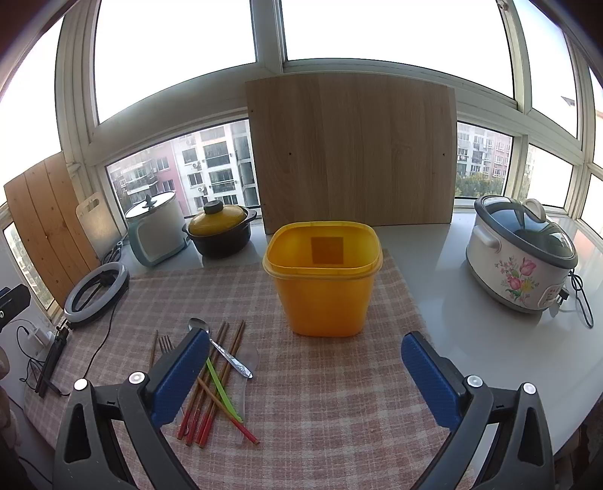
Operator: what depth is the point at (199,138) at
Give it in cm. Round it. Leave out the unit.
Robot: 57
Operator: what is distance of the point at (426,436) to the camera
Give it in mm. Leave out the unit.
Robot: 191
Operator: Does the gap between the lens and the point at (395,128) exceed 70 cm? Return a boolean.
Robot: False
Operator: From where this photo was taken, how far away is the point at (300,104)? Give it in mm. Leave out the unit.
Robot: 451
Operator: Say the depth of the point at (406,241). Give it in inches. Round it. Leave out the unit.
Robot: 21
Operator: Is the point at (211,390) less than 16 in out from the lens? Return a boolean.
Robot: True
